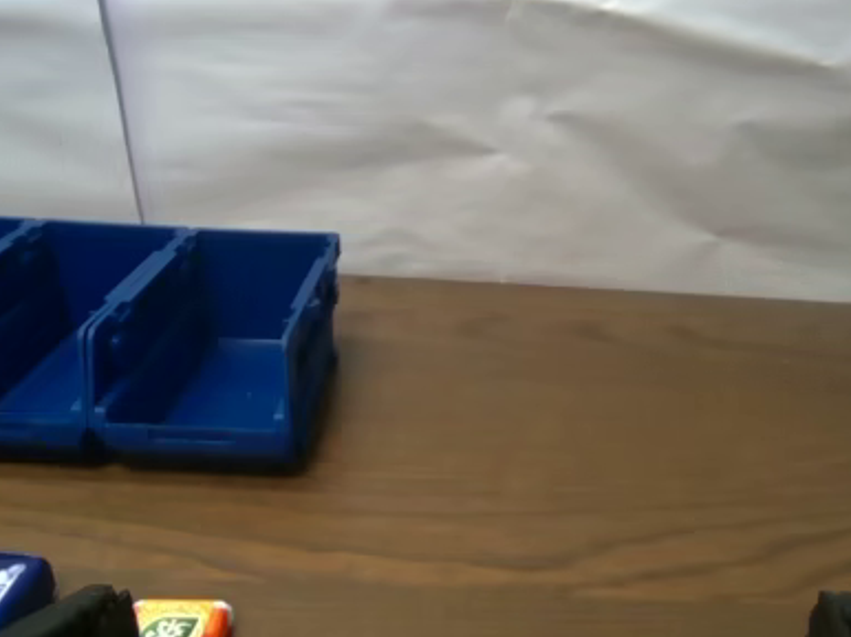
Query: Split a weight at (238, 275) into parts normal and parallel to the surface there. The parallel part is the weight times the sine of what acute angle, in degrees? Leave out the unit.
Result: 90
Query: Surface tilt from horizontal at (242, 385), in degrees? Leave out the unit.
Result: 1
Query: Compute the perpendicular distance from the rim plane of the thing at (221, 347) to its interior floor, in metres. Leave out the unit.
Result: 0.080
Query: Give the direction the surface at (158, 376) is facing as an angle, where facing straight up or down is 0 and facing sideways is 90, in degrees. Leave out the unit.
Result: 88
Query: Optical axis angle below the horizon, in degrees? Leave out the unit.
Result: 26
